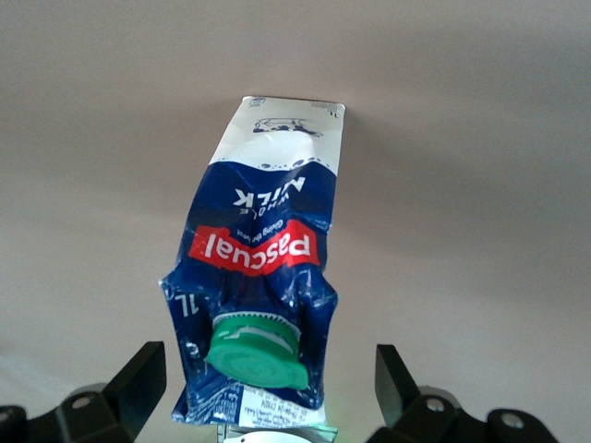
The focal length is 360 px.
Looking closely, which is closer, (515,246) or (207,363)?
(207,363)

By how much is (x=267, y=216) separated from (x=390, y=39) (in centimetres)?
16.0

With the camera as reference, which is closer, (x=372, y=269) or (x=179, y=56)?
(x=179, y=56)

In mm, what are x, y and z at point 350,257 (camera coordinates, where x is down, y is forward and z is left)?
(33, 341, -50)

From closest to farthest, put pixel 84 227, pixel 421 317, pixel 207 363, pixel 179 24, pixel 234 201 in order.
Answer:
pixel 207 363, pixel 234 201, pixel 179 24, pixel 84 227, pixel 421 317

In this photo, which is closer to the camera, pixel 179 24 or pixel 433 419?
pixel 433 419

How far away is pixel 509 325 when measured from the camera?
37.7 cm

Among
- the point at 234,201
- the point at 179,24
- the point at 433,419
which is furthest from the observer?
the point at 179,24

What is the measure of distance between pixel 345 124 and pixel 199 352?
196mm

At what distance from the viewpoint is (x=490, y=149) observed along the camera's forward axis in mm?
264

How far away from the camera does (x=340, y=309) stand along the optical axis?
38.7cm

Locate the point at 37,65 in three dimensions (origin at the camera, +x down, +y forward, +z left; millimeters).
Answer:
(-116, 259, 191)

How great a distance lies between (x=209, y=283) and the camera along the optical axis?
4.59 inches

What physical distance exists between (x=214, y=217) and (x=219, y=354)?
5.1 cm

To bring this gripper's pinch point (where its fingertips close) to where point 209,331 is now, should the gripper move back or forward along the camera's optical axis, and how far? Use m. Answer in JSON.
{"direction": "back", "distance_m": 0.043}

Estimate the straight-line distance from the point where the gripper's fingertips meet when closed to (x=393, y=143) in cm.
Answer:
18.0

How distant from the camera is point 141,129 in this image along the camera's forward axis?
0.282 metres

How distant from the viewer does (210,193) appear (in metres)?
0.150

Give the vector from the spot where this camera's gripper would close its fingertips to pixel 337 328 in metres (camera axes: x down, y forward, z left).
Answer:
(0.060, 0.243, -0.056)

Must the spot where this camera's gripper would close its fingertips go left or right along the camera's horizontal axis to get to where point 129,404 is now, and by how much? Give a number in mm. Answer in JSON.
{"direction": "left", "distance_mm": 45}

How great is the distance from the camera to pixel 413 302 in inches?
14.57

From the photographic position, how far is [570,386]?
43.1 centimetres

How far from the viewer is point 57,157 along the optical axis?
12.02 inches

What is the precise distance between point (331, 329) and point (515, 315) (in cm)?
19.3

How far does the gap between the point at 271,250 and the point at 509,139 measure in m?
0.220

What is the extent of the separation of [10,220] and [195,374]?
1.130 ft

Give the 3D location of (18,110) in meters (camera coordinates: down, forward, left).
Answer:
(-0.090, 0.282, 0.223)
